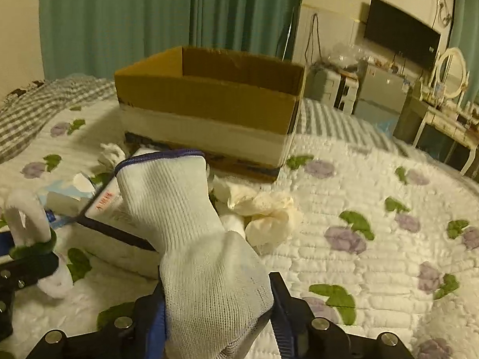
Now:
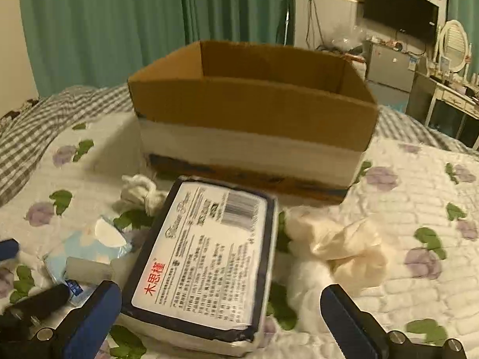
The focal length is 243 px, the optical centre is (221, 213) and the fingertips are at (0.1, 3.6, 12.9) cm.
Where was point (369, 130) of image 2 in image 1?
[290, 117]
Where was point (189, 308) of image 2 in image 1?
[120, 221]
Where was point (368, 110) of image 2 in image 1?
[288, 100]
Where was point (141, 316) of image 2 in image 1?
[88, 223]
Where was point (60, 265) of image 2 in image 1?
[42, 200]
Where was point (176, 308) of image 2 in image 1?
[112, 219]
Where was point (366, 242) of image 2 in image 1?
[273, 203]
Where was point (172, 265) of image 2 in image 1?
[118, 195]
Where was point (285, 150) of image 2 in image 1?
[227, 133]
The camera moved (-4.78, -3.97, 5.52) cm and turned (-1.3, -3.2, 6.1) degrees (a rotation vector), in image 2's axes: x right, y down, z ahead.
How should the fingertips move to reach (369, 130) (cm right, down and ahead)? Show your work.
Same point in image 1: (290, 117)
Lens distortion: too large to triangulate
Depth ≈ 15.6 cm
Right of the camera ≈ 11.6 cm
Down from the camera ≈ -6.5 cm
From the fingertips = (right, down, depth) - fingertips = (11.6, -6.5, 15.6) - (0.1, 3.6, 12.9) = (11.5, -10.1, 2.7) cm
If I closed now, would that point be between the fingertips? no
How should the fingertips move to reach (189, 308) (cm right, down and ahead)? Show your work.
Same point in image 1: (120, 221)
Lens distortion: small
With the camera's turn undone = (120, 221) rotated by (1.3, 3.2, -6.1) degrees = (137, 225)
Parallax in y = 225 - 308 = -83 px
Pixels from centre = 225 - 213 = 12 px
Depth = (focal length · move down - pixels from centre · move ahead) / parallax = (243 · (-3.97) - 12 · 5.52) / (-83) = (-964.71 - 66.24) / (-83) = -1030.95 / (-83) = 12.4 cm
Right of the camera ≈ -1.8 cm
Down from the camera ≈ 5.2 cm
From the fingertips = (right, down, depth) - fingertips = (-1.8, 5.2, 12.4) - (0.1, 3.6, 12.9) = (-1.9, 1.6, -0.5) cm
If I closed now, would that point be between the fingertips? maybe
